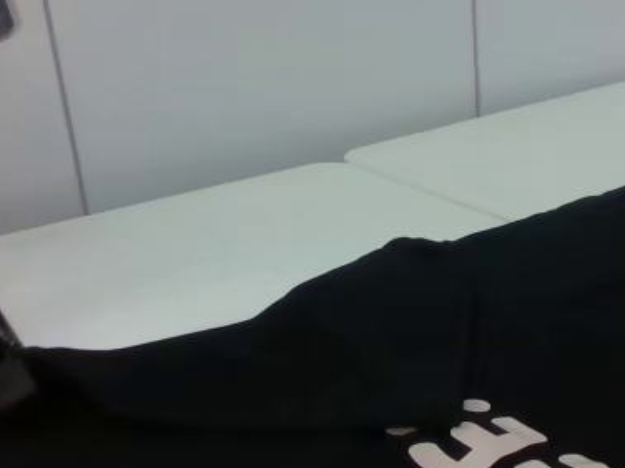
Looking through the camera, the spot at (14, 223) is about 84.0 cm away.
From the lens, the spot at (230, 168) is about 90.8 cm away.
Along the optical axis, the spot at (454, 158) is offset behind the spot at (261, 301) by 25.2 cm.
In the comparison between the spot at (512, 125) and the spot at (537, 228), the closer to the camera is the spot at (537, 228).
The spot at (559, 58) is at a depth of 102.6 cm.
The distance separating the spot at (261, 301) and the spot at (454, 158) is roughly 31.2 cm.
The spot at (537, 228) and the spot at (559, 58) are 41.9 cm apart.
